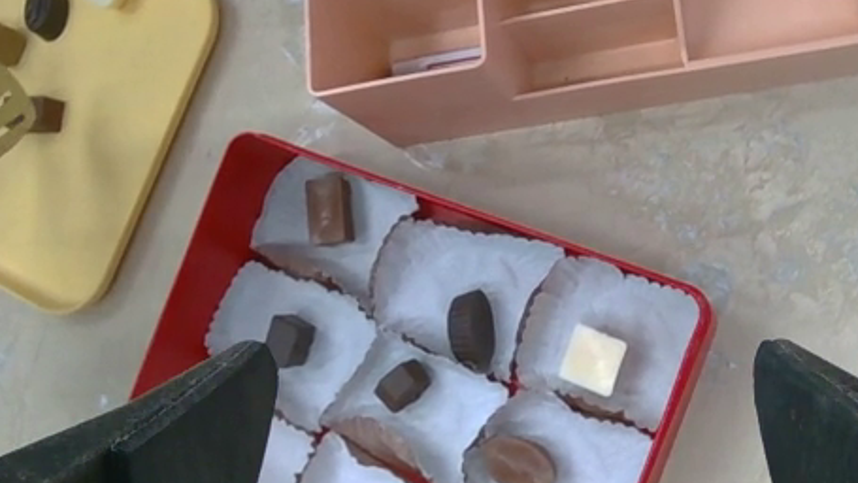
To line up with the gripper, the brown rectangular chocolate located at (330, 210) should be shifted sideways, as seen in the image, to the right.
The correct sideways move for the gripper to avoid the red box located at (257, 155) is to the right.
